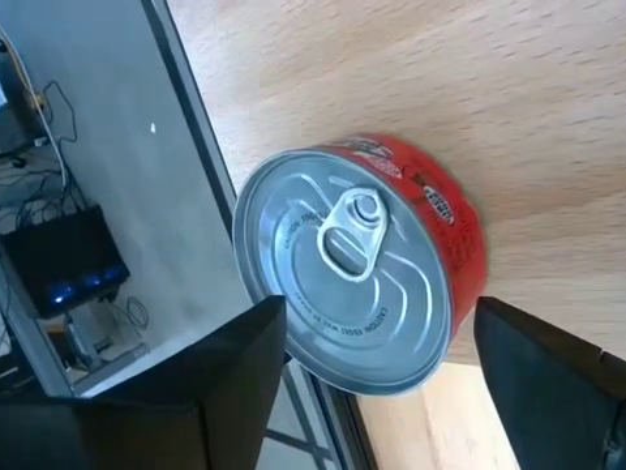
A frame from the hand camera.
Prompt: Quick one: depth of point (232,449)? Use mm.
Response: 65

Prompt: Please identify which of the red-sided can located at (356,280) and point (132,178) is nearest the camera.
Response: red-sided can located at (356,280)

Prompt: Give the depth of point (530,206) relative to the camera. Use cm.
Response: 12.1

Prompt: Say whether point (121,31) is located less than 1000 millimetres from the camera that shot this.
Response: nope

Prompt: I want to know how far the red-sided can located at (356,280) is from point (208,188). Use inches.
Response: 63.2

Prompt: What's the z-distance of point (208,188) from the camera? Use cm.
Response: 166.7

